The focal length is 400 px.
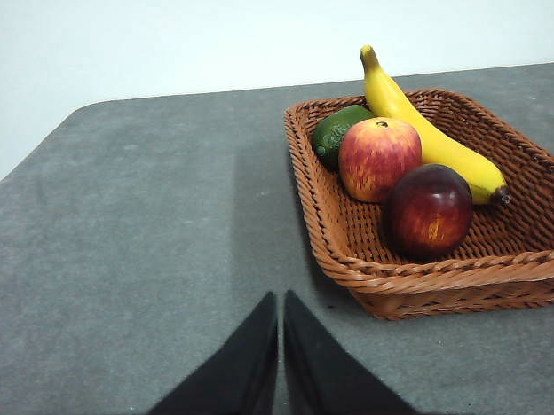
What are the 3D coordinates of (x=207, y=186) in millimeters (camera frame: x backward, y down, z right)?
(-422, -22, -73)

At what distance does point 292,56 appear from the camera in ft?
2.24

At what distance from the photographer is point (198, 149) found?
1.648ft

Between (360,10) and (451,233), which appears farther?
(360,10)

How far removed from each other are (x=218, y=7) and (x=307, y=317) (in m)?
0.64

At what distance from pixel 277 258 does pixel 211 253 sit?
5.4 centimetres

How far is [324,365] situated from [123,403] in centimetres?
18.6

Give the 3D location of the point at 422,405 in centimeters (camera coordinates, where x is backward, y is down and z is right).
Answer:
(-21.2, 10.4, 7.6)

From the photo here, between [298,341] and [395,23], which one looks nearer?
[298,341]

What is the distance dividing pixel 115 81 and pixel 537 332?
26.53 inches

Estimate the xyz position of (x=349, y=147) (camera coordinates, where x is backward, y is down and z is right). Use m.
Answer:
(-0.332, -0.050, 0.060)

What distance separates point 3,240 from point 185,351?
22.3 centimetres

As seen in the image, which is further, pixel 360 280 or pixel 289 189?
pixel 289 189

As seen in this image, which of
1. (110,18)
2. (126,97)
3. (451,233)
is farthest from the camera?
(126,97)

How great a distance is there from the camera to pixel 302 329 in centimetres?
9.5

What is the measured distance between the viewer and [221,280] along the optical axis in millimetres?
299

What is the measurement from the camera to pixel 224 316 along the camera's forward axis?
27.1 cm

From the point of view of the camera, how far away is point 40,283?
0.31 meters

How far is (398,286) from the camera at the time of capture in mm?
205

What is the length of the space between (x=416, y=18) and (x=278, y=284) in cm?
57.2

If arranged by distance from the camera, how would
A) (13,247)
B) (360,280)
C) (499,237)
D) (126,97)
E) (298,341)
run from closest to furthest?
(298,341), (360,280), (499,237), (13,247), (126,97)

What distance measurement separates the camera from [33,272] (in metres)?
0.32

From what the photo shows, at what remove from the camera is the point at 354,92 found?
0.66m
